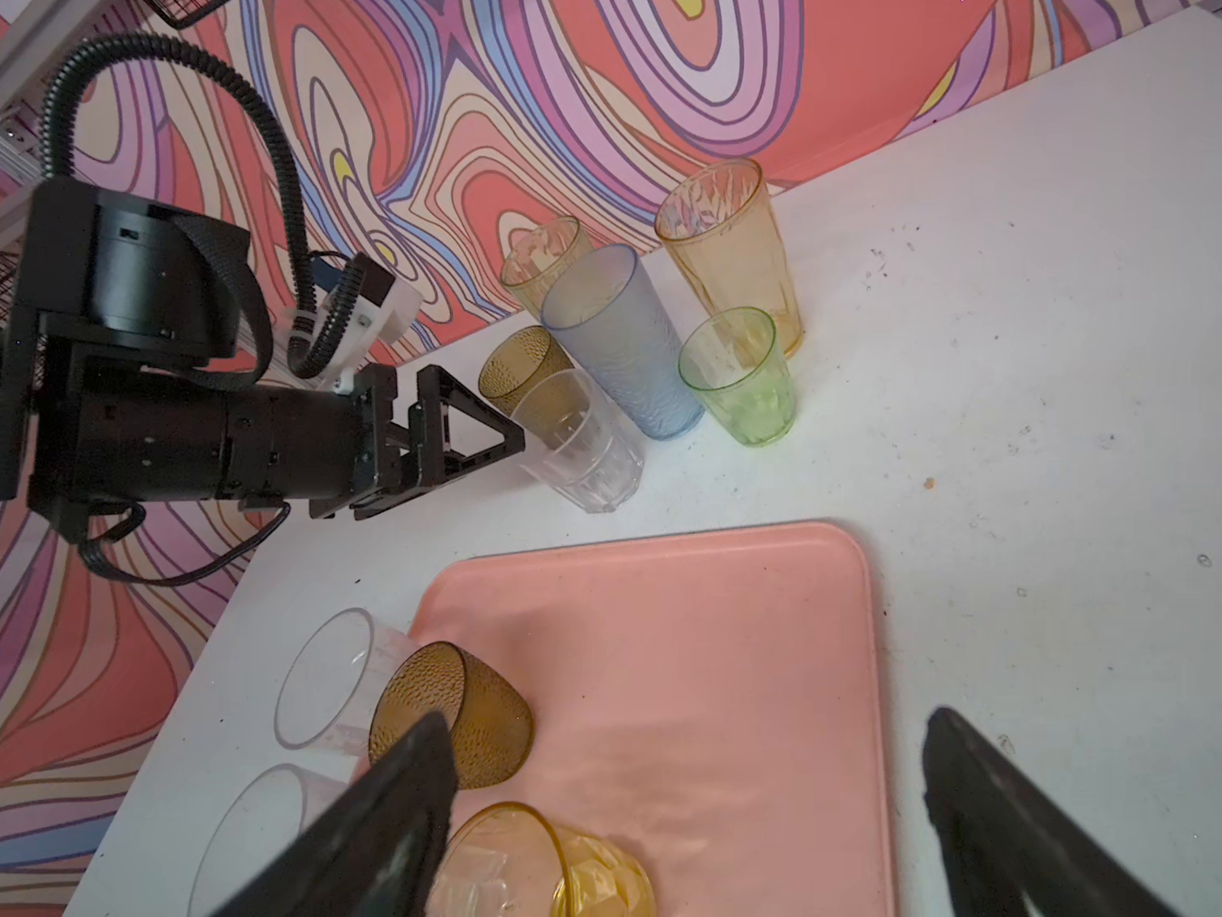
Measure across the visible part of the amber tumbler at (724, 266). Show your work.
True size ≈ 7.3 cm
Edge pixels: (686, 277), (785, 250)
Size in pixels = √((785 − 686)² + (277 − 250)²) = 103 px
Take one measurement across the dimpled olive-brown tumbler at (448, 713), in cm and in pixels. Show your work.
True size ≈ 9.6 cm
Edge pixels: (381, 695), (533, 736)
Size in pixels = √((533 − 381)² + (736 − 695)²) = 157 px
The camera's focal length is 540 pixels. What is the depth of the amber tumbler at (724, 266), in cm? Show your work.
Depth = focal length × true size ÷ size in pixels = 540 × 7.3 ÷ 103 = 38.3 cm
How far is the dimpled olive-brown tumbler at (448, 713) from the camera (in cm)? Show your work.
Depth = focal length × true size ÷ size in pixels = 540 × 9.6 ÷ 157 = 33.0 cm
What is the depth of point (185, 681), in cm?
60.9
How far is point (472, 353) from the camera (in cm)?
73.5
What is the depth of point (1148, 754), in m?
0.230
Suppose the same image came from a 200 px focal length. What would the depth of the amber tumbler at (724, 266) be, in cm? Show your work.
Depth = focal length × true size ÷ size in pixels = 200 × 7.3 ÷ 103 = 14.2 cm
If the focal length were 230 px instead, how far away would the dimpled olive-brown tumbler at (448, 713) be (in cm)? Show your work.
Depth = focal length × true size ÷ size in pixels = 230 × 9.6 ÷ 157 = 14.1 cm
